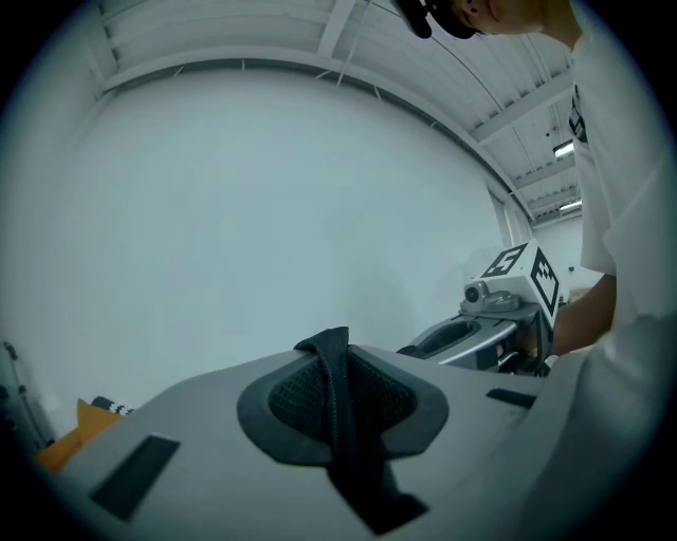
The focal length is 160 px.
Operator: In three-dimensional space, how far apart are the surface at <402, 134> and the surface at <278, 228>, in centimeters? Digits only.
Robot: 133.3
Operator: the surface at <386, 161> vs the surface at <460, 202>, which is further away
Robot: surface at <460, 202>
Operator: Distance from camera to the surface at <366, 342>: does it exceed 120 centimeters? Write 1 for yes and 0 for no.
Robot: 0
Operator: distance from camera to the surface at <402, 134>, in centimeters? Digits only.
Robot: 107.7
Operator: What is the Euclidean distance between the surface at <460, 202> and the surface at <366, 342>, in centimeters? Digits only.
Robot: 143.3
